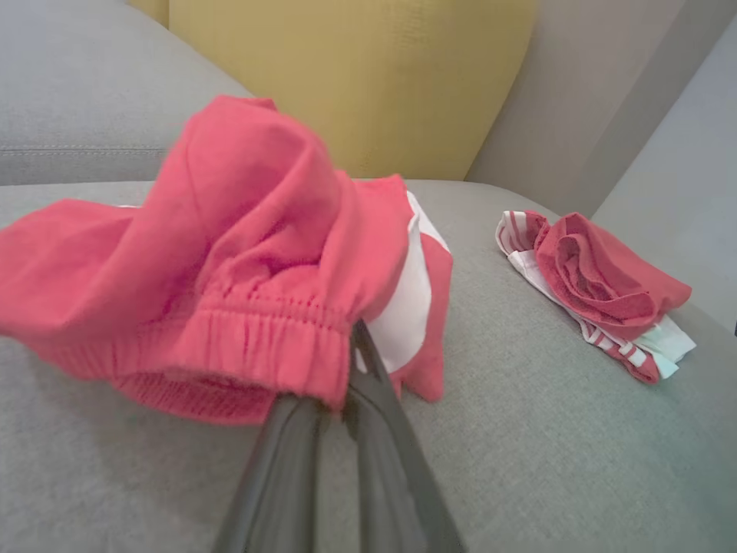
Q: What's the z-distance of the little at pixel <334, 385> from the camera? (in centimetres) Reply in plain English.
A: Seen from the camera, the little at pixel <334, 385> lies at a depth of 7.2 centimetres.
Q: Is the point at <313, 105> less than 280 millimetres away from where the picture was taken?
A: No
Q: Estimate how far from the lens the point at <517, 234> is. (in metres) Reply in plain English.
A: The range from the camera to the point at <517, 234> is 0.364 metres.
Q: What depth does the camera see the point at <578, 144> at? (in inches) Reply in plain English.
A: The point at <578, 144> has a depth from the camera of 26.7 inches.
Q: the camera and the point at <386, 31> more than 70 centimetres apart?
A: No
